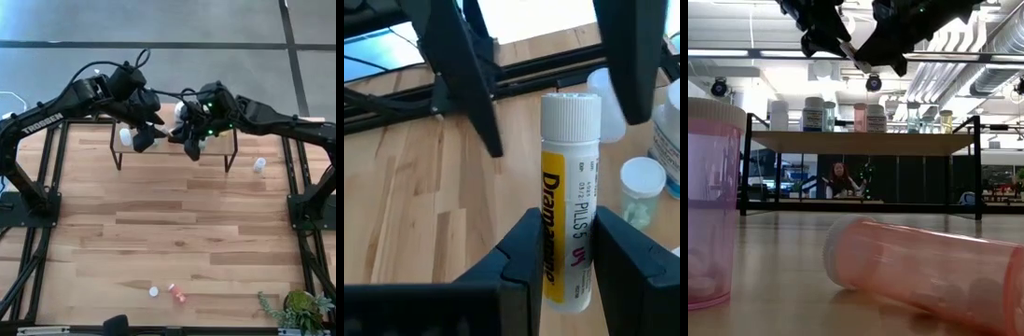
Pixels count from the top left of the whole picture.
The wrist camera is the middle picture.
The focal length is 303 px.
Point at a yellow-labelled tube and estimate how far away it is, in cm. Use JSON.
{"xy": [568, 217], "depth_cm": 9.3}
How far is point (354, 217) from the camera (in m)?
0.466
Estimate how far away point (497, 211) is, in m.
0.428
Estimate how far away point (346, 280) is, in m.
0.406
